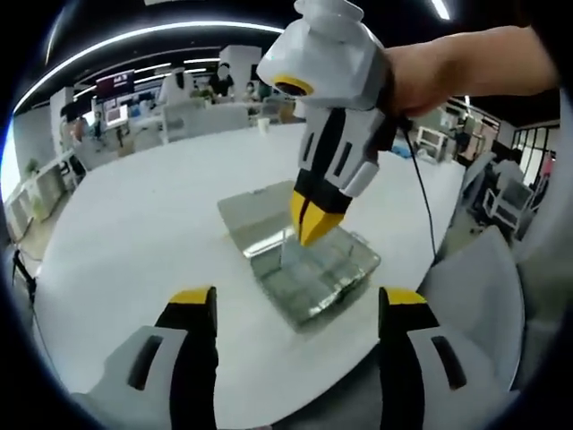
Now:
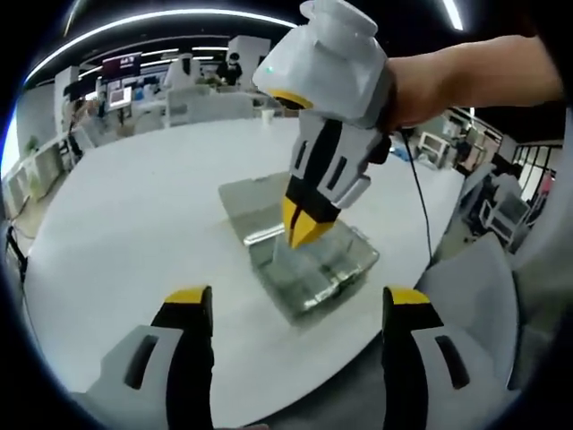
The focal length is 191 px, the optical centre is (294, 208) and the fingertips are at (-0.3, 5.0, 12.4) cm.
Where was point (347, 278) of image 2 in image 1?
[349, 283]
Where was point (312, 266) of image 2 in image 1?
[314, 274]
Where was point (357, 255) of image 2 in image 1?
[359, 260]
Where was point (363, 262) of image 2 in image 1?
[365, 265]
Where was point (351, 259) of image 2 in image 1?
[353, 264]
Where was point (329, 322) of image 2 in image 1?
[333, 329]
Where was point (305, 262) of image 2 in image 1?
[306, 270]
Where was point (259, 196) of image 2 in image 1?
[258, 208]
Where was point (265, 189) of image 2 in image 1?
[263, 200]
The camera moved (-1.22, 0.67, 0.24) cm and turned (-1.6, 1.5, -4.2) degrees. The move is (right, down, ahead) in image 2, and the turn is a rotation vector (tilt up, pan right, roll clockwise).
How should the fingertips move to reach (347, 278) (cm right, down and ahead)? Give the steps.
In image 1: (349, 283)
Lens distortion: small
Without the rotation = (349, 283) rotated by (1.6, -1.5, 4.2) degrees = (338, 280)
Shift in x = 338 - 347 = -9 px, too small to triangulate
Depth ~ 22.7 cm
Right of the camera ~ 6.9 cm
Down from the camera ~ 9.0 cm
Offset = (right, down, depth) - fingertips = (6.9, 9.0, 22.7) - (-0.3, 5.0, 12.4) = (7.2, 4.0, 10.3) cm
Between the fingers? no
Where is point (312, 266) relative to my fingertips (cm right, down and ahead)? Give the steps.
In image 1: (314, 274)
Lens distortion: small
Without the rotation = (314, 274) rotated by (1.6, -1.5, 4.2) degrees = (304, 269)
Shift in x = 304 - 312 = -8 px, too small to triangulate
Depth ~ 23.6 cm
Right of the camera ~ 2.4 cm
Down from the camera ~ 7.4 cm
Offset = (right, down, depth) - fingertips = (2.4, 7.4, 23.6) - (-0.3, 5.0, 12.4) = (2.7, 2.4, 11.2) cm
Between the fingers? no
